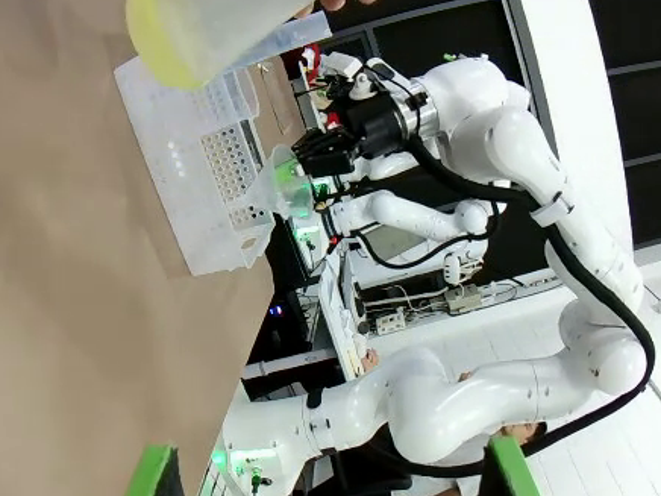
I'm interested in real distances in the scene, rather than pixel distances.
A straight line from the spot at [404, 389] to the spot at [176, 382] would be 41.9 centimetres long.
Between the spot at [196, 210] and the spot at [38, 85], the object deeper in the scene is the spot at [196, 210].
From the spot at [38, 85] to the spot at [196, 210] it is 24.4 centimetres.
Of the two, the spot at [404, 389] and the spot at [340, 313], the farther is the spot at [340, 313].
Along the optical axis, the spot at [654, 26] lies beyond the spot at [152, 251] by 308.1 centimetres.
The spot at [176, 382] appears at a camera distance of 53.1 centimetres.
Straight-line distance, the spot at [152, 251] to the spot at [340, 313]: 166.8 centimetres.
